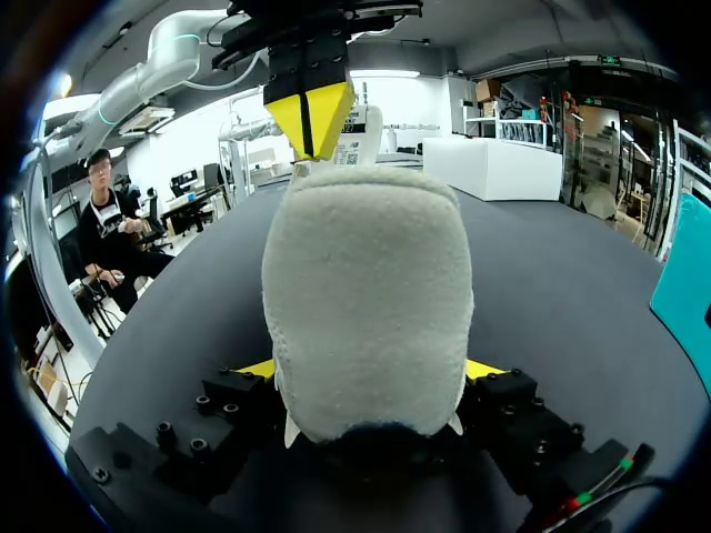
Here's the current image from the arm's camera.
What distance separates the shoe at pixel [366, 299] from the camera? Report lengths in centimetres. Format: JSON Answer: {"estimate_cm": 5.7}
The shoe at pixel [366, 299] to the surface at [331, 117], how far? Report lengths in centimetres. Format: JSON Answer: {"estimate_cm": 8.7}
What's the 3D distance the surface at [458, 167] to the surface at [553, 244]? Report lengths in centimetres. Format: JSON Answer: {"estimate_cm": 35.4}
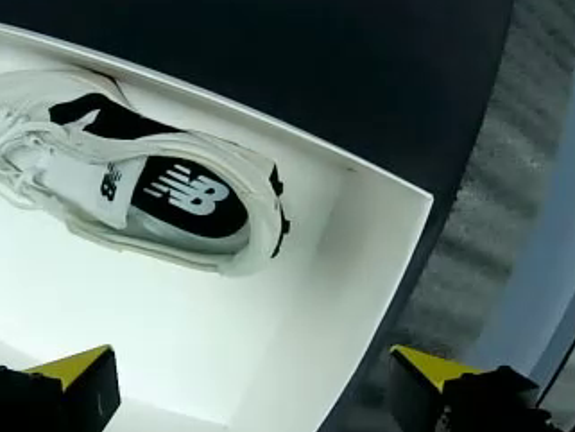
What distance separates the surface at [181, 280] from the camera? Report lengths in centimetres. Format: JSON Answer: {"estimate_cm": 32.3}
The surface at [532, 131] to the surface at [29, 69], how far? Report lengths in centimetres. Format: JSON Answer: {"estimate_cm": 51.6}
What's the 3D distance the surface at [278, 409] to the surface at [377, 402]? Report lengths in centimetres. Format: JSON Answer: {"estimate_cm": 17.2}
